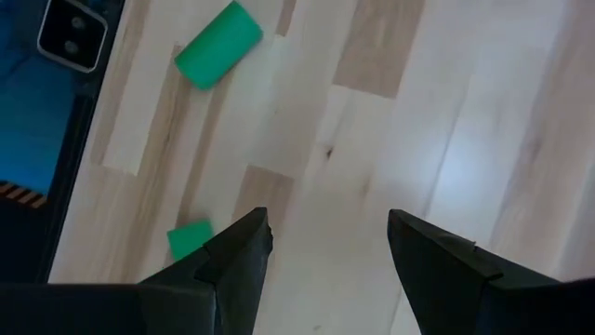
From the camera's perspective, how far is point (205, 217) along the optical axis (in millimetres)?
233

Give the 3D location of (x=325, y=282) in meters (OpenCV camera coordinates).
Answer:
(0.017, 0.080, 0.217)

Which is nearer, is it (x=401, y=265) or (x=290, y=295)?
(x=401, y=265)

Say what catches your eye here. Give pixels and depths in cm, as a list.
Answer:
- green cylinder [218,44]: 20.7 cm
- smaller green block [189,239]: 21.9 cm

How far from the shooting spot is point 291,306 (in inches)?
8.68

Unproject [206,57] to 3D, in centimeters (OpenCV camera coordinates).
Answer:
(-6.5, -7.8, 20.8)

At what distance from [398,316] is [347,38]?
0.654 feet

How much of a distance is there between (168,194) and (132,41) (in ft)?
0.423

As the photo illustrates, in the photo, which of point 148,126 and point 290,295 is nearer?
point 290,295

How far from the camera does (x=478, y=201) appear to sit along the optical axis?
0.202 meters

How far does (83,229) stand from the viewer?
24.9cm

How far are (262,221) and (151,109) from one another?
0.195 m

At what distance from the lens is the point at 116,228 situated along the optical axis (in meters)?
0.245

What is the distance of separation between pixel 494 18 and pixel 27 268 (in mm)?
413

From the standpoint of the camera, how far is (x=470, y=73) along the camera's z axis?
20.4cm

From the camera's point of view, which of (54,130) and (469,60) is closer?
(469,60)

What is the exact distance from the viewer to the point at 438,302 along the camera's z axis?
0.245 feet

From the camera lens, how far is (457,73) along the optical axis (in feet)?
0.674
